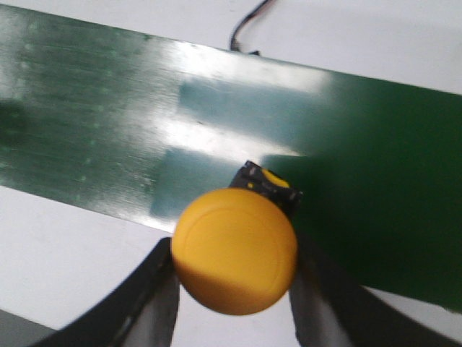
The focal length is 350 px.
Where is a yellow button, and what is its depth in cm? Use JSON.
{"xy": [234, 241], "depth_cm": 9.9}
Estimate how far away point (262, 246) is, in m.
0.098
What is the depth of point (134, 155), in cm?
28.3
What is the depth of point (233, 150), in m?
0.270
